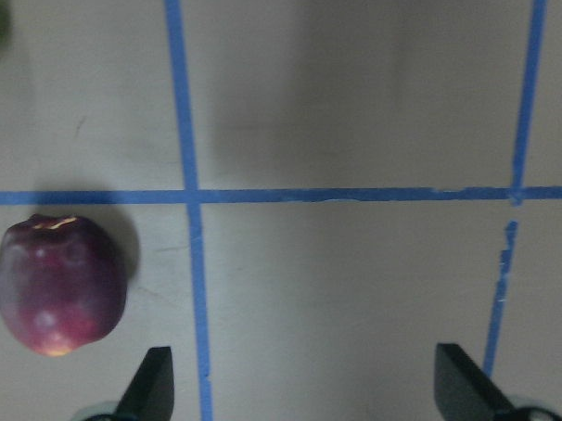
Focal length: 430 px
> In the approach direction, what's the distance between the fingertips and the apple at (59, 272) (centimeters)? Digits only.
9.5
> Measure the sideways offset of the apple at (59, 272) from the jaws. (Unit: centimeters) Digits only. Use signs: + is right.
-13.6
